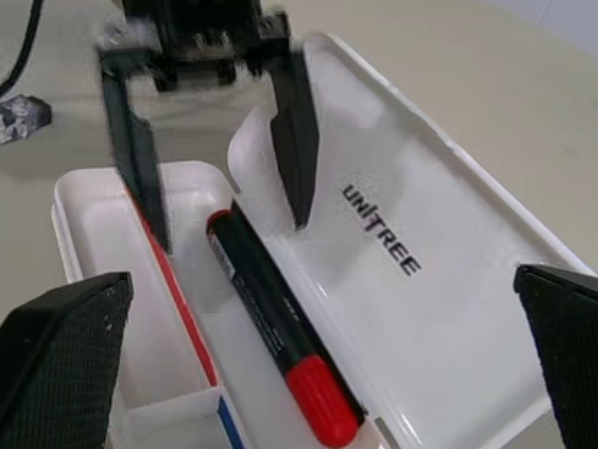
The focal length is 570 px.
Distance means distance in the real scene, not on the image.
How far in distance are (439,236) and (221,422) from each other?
11.0 cm

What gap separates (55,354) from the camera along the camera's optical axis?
0.225ft

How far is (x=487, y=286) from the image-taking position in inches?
8.08

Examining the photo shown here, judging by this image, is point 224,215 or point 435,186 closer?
point 435,186

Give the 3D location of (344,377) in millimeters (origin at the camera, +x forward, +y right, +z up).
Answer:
(233, 19, -63)

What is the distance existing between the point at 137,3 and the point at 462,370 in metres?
0.182

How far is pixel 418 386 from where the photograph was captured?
0.702ft

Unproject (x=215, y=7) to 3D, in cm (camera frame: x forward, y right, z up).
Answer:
(21.1, -3.1, 8.0)

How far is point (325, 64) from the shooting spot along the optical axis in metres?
0.280

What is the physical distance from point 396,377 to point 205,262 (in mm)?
107

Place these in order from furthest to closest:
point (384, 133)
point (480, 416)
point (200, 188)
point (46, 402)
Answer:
point (200, 188)
point (384, 133)
point (480, 416)
point (46, 402)

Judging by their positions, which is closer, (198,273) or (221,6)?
(221,6)

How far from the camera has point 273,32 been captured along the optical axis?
0.233 metres

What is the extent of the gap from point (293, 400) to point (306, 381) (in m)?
0.011

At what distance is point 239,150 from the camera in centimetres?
31.0

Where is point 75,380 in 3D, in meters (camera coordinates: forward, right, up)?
(0.074, -0.030, -0.021)

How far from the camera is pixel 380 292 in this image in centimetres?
23.5

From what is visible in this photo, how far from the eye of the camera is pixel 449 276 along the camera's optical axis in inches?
8.51

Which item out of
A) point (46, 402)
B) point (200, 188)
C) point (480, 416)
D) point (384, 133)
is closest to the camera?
point (46, 402)

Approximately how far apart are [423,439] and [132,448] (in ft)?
0.342

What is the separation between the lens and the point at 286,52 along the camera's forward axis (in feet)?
0.803

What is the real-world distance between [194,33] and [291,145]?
0.210 ft
